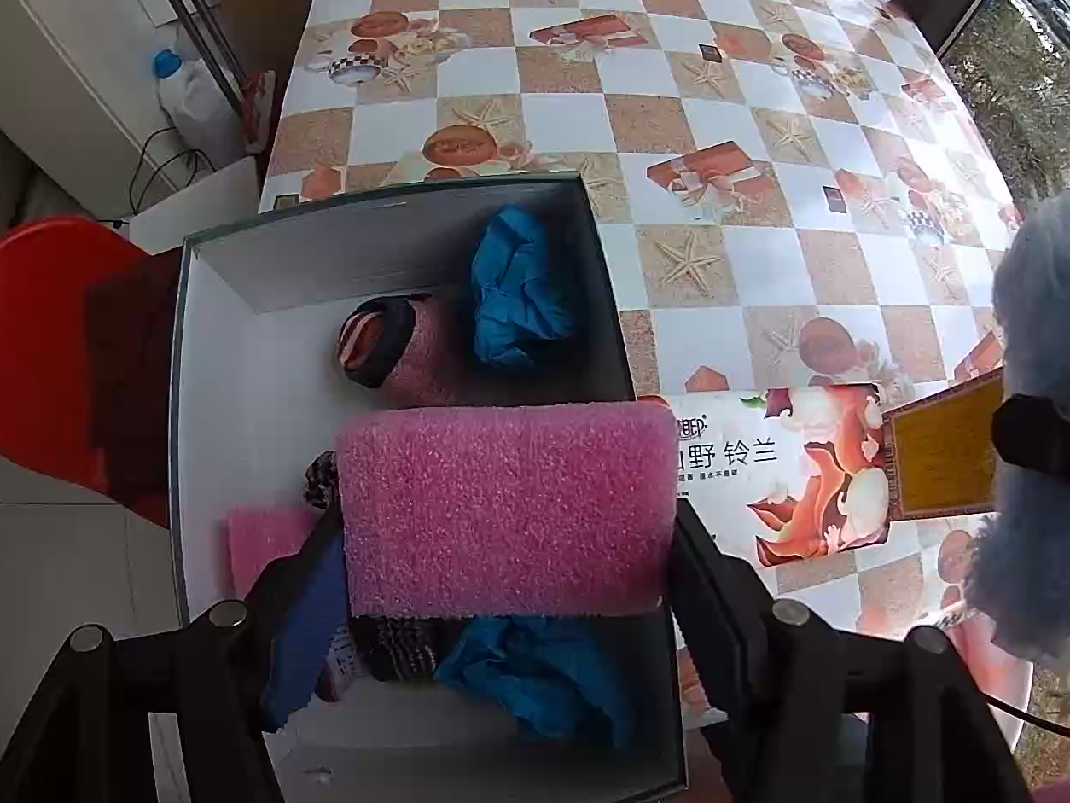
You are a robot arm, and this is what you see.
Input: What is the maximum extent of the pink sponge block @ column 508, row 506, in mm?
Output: Roughly 66 millimeters.
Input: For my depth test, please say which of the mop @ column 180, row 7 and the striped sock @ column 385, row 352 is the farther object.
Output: The mop, I'd say.
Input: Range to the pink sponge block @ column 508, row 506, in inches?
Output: About 3.9 inches from the camera.
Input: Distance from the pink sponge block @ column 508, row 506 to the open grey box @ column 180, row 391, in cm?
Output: ~18.9 centimeters
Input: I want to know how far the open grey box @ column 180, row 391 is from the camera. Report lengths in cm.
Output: The open grey box @ column 180, row 391 sits about 21.0 centimeters away.
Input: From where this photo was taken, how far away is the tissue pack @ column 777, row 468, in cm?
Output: Depth: 23.4 centimeters.
